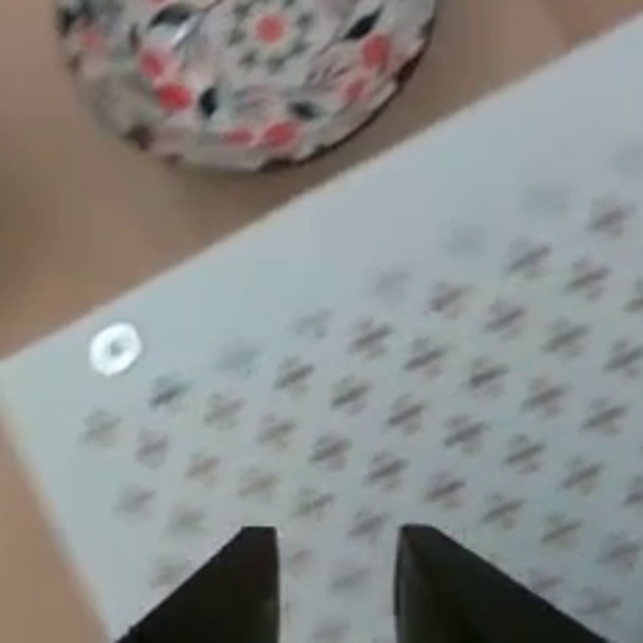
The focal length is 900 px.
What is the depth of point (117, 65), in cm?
30.1
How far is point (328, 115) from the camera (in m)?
0.31
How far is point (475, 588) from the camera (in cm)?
8.7
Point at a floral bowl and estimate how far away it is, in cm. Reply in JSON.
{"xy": [248, 12], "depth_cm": 31.9}
